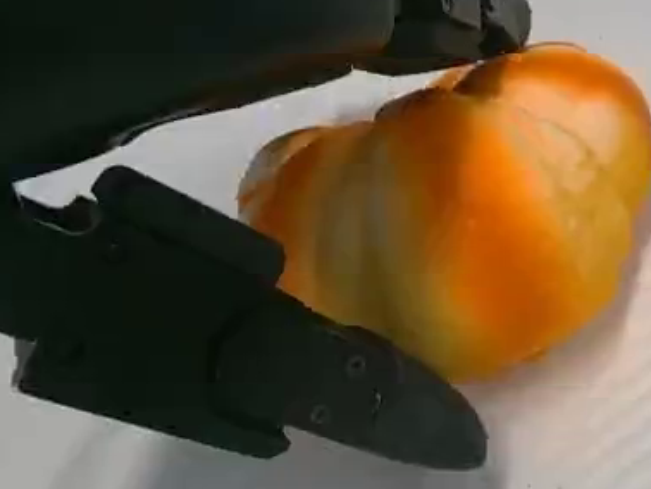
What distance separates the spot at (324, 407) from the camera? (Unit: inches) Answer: roughly 4.0in
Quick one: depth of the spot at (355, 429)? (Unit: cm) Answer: roughly 10.4cm
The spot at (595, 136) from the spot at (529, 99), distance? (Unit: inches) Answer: roughly 0.7in
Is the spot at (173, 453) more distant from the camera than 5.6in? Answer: yes
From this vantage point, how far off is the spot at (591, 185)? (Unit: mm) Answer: roughly 138mm
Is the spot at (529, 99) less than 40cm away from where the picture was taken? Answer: yes
